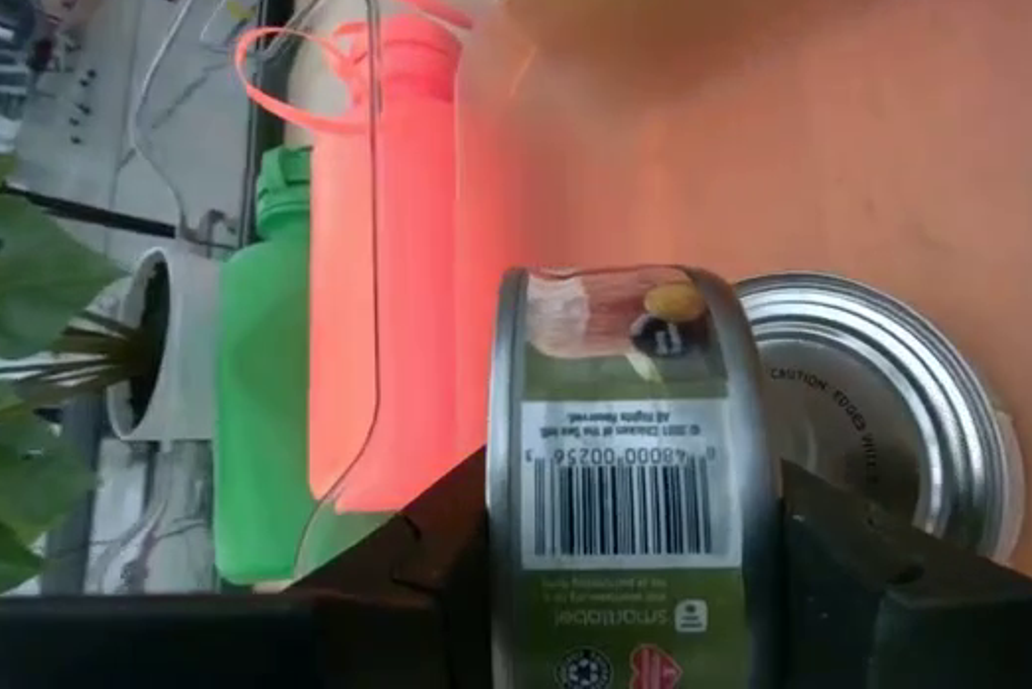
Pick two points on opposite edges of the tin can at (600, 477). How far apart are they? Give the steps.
True span ≈ 3.4 cm
Opposite edges: (488, 477), (776, 477)
Apparent span = 776 - 488 = 288 px
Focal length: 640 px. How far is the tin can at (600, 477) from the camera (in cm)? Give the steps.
Distance = focal length × true span / apparent span = 640 × 3.4 / 288 = 7.6 cm
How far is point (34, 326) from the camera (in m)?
0.21
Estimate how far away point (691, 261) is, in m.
0.20
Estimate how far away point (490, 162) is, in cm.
18.6
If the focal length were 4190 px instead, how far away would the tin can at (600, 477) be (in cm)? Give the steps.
Distance = focal length × true span / apparent span = 4190 × 3.4 / 288 = 49.5 cm
